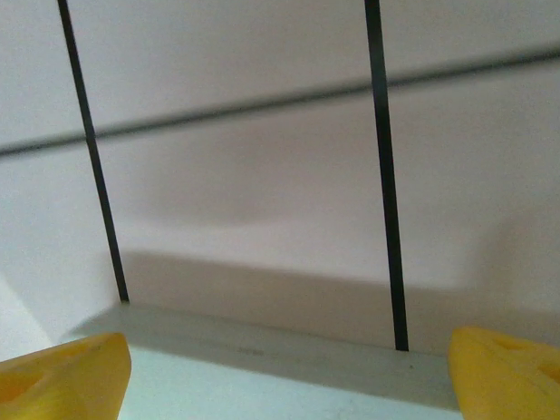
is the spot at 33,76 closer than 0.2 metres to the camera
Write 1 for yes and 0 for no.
1

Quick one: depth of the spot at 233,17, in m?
It's about 0.108 metres away.

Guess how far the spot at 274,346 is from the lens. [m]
Around 0.122 metres.

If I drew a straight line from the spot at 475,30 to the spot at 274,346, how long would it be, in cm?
Best guess: 11.2 centimetres.

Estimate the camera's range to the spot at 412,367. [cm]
It's about 11.0 centimetres away.

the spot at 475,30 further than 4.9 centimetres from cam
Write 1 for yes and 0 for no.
1

